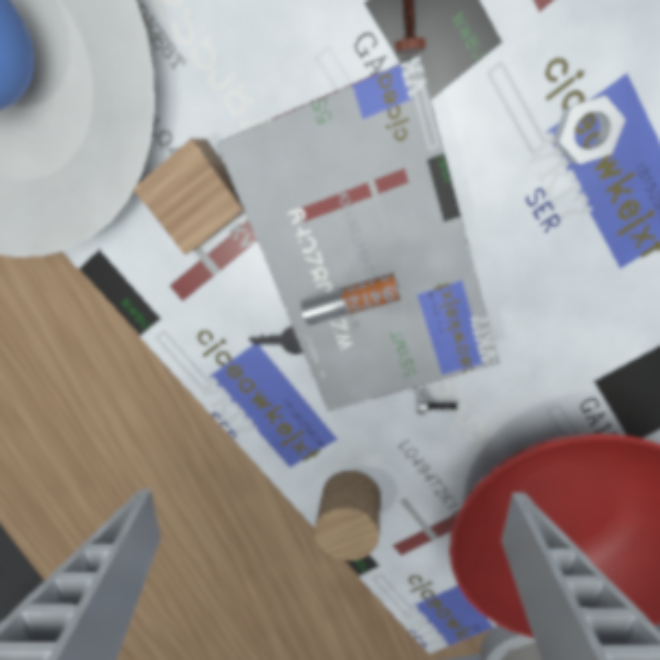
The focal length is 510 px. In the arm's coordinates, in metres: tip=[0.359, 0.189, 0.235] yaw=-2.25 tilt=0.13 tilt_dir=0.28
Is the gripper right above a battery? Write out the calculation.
Battery: at (351, 299)
Spot straight below the gripper: (363, 336)
Error right in the image ≈ -0.005 m
Error up in the image ≈ 0.024 m
Image right, in the arm's axes = (cos(yaw), sin(yaw)) = (cos(-2.25), sin(-2.25)) = (-0.628, -0.778)
Image up, in the arm's axes = (-sin(yaw), cos(yaw)) = (0.778, -0.628)
Move = error right × image right + error up × image up = -0.005 × (-0.628, -0.778) + 0.024 × (0.778, -0.628) = (0.022, -0.011) m
Goal = tip + move = (0.359, 0.189) + (0.022, -0.011) = (0.381, 0.178) m
Length of the move = √(0.022² + (-0.011)²) = 0.025 m
Lined up (within 0.02 m)? 0.025 ≥ 0.02, so no
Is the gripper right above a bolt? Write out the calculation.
Bolt: at (434, 406)
Spot straight below the gripper: (363, 336)
Error right in the image ≈ 0.046 m
Error up in the image ≈ -0.052 m
Image right, in the arm's axes = (cos(yaw), sin(yaw)) = (cos(-2.25), sin(-2.25)) = (-0.628, -0.778)
Image up, in the arm's axes = (-sin(yaw), cos(yaw)) = (0.778, -0.628)
Move = error right × image right + error up × image up = 0.046 × (-0.628, -0.778) + (-0.052) × (0.778, -0.628) = (-0.069, -0.003) m
Goal = tip + move = (0.359, 0.189) + (-0.069, -0.003) = (0.290, 0.186) m
Length of the move = √((-0.069)² + (-0.003)²) = 0.069 m
Lined up (within 0.02 m)? 0.069 ≥ 0.02, so no
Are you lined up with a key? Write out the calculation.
Key: at (279, 340)
Spot straight below the gripper: (363, 336)
Error right in the image ≈ -0.052 m
Error up in the image ≈ -0.016 m
Image right, in the arm's axes = (cos(yaw), sin(yaw)) = (cos(-2.25), sin(-2.25)) = (-0.628, -0.778)
Image up, in the arm's axes = (-sin(yaw), cos(yaw)) = (0.778, -0.628)
Move = error right × image right + error up × image up = -0.052 × (-0.628, -0.778) + (-0.016) × (0.778, -0.628) = (0.020, 0.051) m
Goal = tip + move = (0.359, 0.189) + (0.020, 0.051) = (0.379, 0.240) m
Length of the move = √(0.020² + 0.051²) = 0.055 m
Lined up (within 0.02 m)? 0.055 ≥ 0.02, so no
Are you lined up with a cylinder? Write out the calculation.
Cylinder: at (349, 515)
Spot straight below the gripper: (363, 336)
Error right in the image ≈ -0.004 m
Error up in the image ≈ -0.113 m
Image right, in the arm's axes = (cos(yaw), sin(yaw)) = (cos(-2.25), sin(-2.25)) = (-0.628, -0.778)
Image up, in the arm's axes = (-sin(yaw), cos(yaw)) = (0.778, -0.628)
Move = error right × image right + error up × image up = -0.004 × (-0.628, -0.778) + (-0.113) × (0.778, -0.628) = (-0.085, 0.074) m
Goal = tip + move = (0.359, 0.189) + (-0.085, 0.074) = (0.274, 0.263) m
Length of the move = √((-0.085)² + 0.074²) = 0.113 m
Lined up (within 0.02 m)? 0.113 ≥ 0.02, so no
